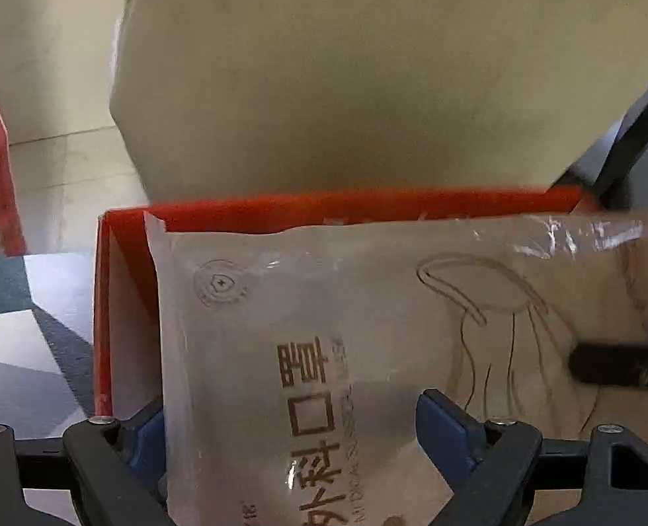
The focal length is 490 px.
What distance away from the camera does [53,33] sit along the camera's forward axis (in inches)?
46.07

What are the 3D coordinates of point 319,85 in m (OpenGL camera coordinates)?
(-0.002, 0.107, -0.287)

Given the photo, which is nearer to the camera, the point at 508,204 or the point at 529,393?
the point at 529,393

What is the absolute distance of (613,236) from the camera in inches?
8.42

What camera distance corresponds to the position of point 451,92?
30.2cm

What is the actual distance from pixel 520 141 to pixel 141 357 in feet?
1.041

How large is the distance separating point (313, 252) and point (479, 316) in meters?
0.069

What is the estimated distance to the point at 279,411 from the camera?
0.153 metres

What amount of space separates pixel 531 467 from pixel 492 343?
104 millimetres

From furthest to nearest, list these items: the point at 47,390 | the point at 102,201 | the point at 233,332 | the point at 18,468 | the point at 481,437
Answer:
the point at 102,201 → the point at 47,390 → the point at 233,332 → the point at 481,437 → the point at 18,468

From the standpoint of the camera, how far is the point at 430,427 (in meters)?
0.126

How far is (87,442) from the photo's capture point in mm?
86

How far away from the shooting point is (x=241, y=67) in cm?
27.3

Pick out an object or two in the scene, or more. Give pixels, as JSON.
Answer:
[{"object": "open red box", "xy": [127, 310]}]

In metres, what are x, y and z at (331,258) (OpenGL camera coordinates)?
(0.003, 0.002, -0.179)

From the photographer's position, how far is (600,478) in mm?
70

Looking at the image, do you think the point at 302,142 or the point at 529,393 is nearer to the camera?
the point at 529,393
